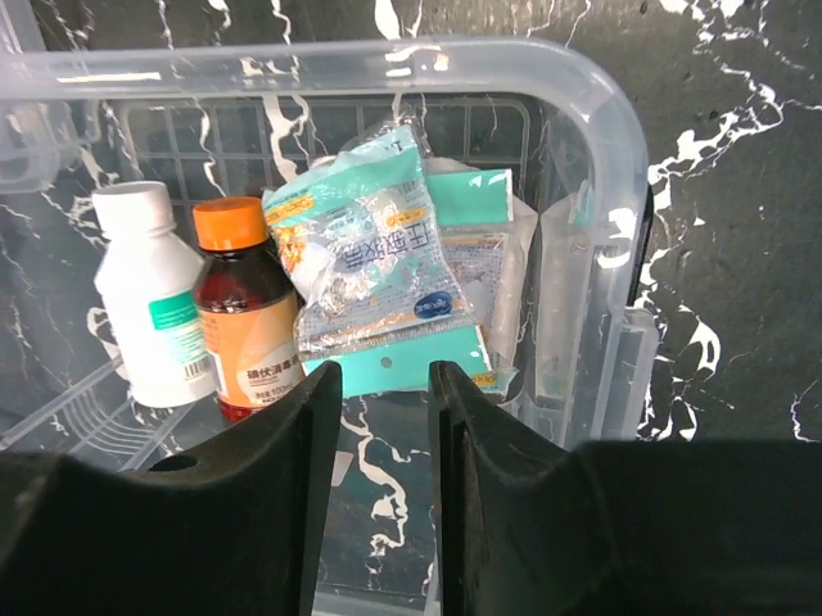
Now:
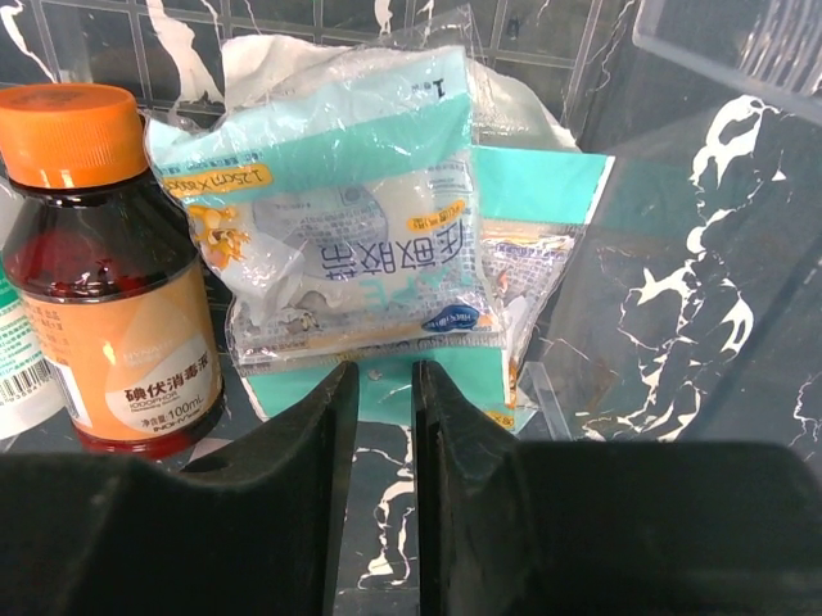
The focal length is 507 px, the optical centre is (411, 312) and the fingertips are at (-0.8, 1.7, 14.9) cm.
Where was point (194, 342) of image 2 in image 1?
[288, 344]
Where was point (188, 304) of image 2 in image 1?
[286, 320]
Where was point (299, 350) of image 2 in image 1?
[335, 337]
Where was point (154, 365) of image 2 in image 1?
[264, 355]
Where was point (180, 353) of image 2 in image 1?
[280, 350]
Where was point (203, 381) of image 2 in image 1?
[294, 374]
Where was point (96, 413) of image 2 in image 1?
[231, 387]
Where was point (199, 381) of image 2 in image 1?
[291, 373]
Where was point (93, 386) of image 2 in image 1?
[230, 368]
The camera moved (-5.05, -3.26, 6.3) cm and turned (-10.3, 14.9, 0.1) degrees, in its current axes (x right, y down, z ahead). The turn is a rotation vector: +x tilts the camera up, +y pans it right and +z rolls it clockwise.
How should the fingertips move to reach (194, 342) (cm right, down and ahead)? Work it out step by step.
In image 1: (288, 344)
Lens distortion: small
Without the rotation = (288, 344) rotated by (10.3, -14.9, -0.1) degrees = (134, 251)
Shift in y = 251 - 342 = -91 px
Pixels from centre = 251 - 312 = -61 px
Depth = (focal length * move down - pixels from centre * move ahead) / shift = (507 * (-3.26) - (-61) * 6.3) / (-91) = (-1652.82 - (-384.3)) / (-91) = -1268.52 / (-91) = 13.9 cm
Right of the camera = (x - centre x) * depth / focal length = (194 - 411) * 13.9 / 507 = -5.9 cm
Down from the camera = (y - centre y) * depth / focal length = (342 - 312) * 13.9 / 507 = 0.8 cm
From the fingertips = (right, down, depth) - fingertips = (-5.9, 0.8, 13.9) - (-0.8, 1.7, 14.9) = (-5.1, -0.9, -1.0) cm
Between the fingers? no
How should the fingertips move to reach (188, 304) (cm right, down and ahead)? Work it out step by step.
In image 1: (286, 320)
Lens distortion: small
Without the rotation = (286, 320) rotated by (10.3, -14.9, -0.1) degrees = (129, 224)
Shift in y = 224 - 304 = -80 px
Pixels from centre = 224 - 312 = -88 px
Depth = (focal length * move down - pixels from centre * move ahead) / shift = (507 * (-3.26) - (-88) * 6.3) / (-80) = (-1652.82 - (-554.4)) / (-80) = -1098.42 / (-80) = 13.7 cm
Right of the camera = (x - centre x) * depth / focal length = (188 - 411) * 13.7 / 507 = -6.0 cm
Down from the camera = (y - centre y) * depth / focal length = (304 - 312) * 13.7 / 507 = -0.2 cm
From the fingertips = (right, down, depth) - fingertips = (-6.0, -0.2, 13.7) - (-0.8, 1.7, 14.9) = (-5.2, -1.9, -1.2) cm
Between the fingers? no
